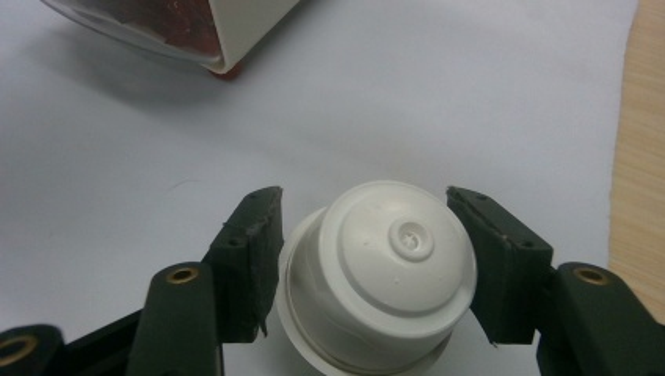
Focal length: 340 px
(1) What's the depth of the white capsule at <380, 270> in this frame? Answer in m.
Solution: 0.071
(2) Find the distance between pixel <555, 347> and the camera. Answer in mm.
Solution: 65
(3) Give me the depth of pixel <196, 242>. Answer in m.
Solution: 0.130
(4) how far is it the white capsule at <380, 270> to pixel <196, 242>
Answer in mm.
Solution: 86
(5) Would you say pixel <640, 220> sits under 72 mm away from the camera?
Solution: no
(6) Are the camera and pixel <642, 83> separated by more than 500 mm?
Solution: no
